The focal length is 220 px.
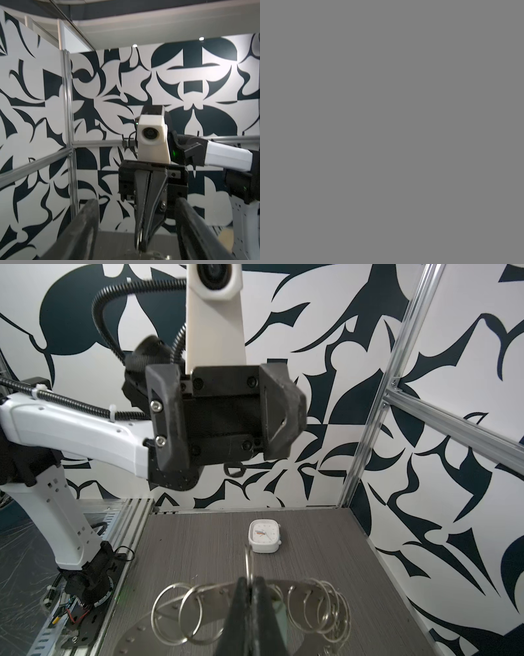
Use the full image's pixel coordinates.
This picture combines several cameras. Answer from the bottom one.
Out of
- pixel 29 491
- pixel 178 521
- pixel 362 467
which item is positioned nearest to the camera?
pixel 29 491

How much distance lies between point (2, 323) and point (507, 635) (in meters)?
1.182

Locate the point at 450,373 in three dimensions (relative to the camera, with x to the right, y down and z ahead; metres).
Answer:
(0.416, -0.180, 0.513)

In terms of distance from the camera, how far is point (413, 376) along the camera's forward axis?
0.608 metres

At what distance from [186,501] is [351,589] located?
0.590 metres

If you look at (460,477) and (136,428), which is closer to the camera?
(136,428)

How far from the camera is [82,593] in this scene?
1.408 ft

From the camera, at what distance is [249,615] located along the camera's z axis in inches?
2.79

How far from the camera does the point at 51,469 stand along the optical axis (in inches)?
12.77

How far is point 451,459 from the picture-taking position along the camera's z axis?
514mm

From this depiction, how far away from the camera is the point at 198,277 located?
0.140 metres

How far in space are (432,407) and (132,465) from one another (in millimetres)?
632

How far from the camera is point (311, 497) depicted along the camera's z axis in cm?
87.9

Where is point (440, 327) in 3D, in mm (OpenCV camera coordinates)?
(412, -287, 536)

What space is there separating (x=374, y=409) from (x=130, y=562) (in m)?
0.832

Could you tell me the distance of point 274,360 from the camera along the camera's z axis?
602 millimetres

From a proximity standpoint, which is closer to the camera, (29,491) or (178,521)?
(29,491)
